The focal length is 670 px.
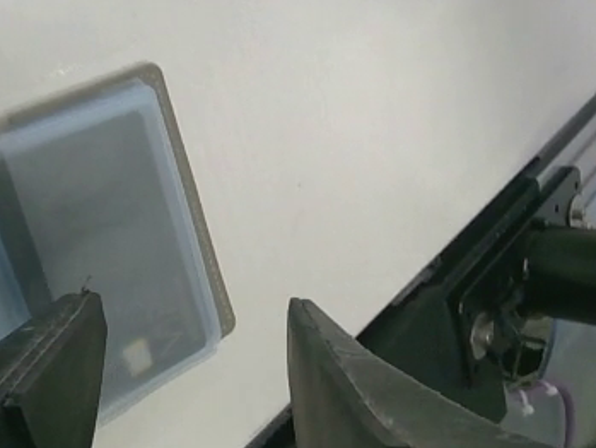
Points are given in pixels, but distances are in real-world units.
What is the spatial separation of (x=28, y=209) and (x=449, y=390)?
11.90 inches

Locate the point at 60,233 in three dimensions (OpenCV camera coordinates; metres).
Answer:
(-0.069, 0.003, 0.187)

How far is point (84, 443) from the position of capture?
12.8 cm

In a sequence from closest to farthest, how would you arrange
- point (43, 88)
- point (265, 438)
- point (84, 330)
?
point (84, 330), point (43, 88), point (265, 438)

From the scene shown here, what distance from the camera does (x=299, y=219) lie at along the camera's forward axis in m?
0.289

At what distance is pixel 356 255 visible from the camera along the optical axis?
12.78 inches

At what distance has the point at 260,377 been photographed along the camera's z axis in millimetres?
279

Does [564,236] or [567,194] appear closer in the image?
[564,236]

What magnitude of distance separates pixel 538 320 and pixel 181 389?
321 mm

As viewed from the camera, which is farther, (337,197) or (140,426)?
(337,197)

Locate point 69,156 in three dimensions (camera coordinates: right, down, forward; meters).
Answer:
(-0.066, -0.020, 0.187)

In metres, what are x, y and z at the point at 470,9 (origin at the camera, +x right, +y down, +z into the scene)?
(0.095, -0.119, 0.387)

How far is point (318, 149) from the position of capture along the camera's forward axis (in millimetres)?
294

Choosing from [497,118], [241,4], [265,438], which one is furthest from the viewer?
[497,118]

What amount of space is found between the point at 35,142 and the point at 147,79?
2.01 inches

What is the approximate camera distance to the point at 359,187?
0.321 metres

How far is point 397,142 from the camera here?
1.126 ft

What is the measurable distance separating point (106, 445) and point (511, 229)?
0.317 meters

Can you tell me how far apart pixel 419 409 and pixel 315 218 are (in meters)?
0.213

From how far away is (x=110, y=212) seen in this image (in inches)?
7.86

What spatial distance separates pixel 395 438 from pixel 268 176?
20.3cm

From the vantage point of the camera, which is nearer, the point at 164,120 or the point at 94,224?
the point at 94,224

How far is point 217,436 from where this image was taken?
10.33 inches
